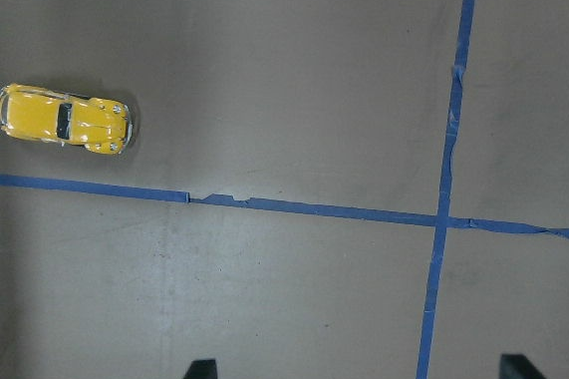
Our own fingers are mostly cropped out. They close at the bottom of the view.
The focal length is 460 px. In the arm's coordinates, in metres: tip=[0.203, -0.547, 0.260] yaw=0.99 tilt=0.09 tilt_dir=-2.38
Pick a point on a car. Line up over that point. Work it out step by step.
Car: pixel (43, 115)
Where the gripper would land: (359, 242)
Gap right in the image ≈ -0.252 m
Gap up in the image ≈ 0.117 m
Image right, in the arm's axes = (cos(yaw), sin(yaw)) = (cos(0.99), sin(0.99)) = (0.549, 0.836)
Image up, in the arm's axes = (-sin(yaw), cos(yaw)) = (-0.836, 0.549)
Move = gap right × image right + gap up × image up = -0.252 × (0.549, 0.836) + 0.117 × (-0.836, 0.549) = (-0.236, -0.146) m
Goal = tip + move = (0.203, -0.547) + (-0.236, -0.146) = (-0.033, -0.693) m
Length of the move = √((-0.236)² + (-0.146)²) = 0.278 m
Already lined up (within 0.02 m)? 0.278 ≥ 0.02, so no
